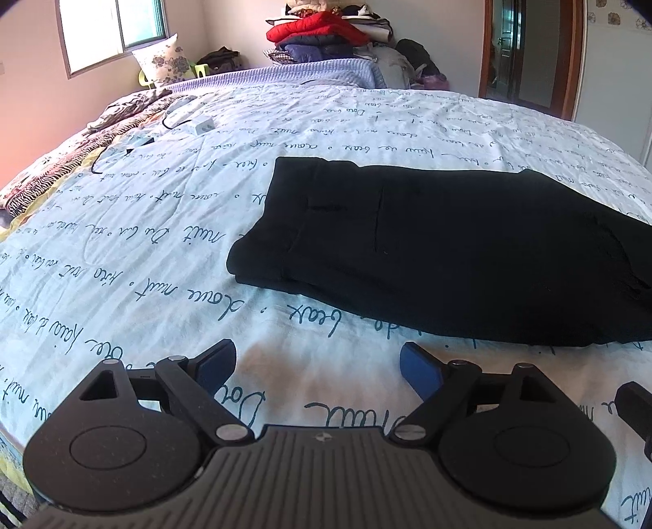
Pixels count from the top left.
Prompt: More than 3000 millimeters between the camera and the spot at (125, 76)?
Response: no

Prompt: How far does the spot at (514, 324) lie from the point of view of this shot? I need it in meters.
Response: 0.160 meters

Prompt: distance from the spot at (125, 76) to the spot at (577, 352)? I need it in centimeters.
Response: 282.2 centimeters

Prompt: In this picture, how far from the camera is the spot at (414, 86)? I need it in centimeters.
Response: 197.2 centimeters

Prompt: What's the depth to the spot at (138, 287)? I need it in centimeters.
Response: 21.4 centimeters

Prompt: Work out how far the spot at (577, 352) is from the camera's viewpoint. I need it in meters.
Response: 0.144 meters

